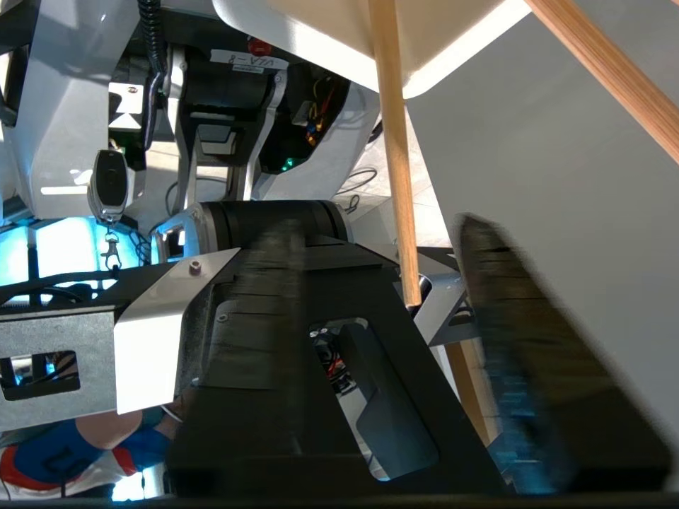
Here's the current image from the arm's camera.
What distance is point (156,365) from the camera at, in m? Its depth is about 0.398 m.
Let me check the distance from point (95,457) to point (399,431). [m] Looks like 1.229 m.
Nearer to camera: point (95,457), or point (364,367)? That's point (364,367).
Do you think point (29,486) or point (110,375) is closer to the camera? Point (110,375), it seems.
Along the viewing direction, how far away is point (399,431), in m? It's 0.391 m away.
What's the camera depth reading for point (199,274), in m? Its depth is about 0.393 m.
